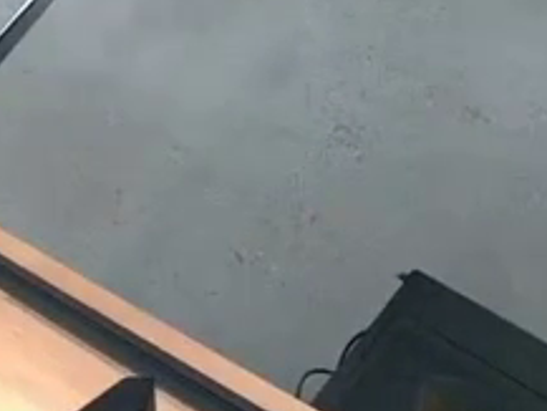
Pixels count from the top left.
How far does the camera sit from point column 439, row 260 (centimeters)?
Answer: 147.2 centimeters
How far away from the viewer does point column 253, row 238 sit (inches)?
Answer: 62.1 inches
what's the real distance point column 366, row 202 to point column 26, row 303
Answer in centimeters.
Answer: 106.2 centimeters
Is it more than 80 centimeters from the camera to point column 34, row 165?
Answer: yes
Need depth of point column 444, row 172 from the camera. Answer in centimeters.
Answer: 156.8 centimeters
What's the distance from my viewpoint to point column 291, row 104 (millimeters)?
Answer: 1731 millimeters
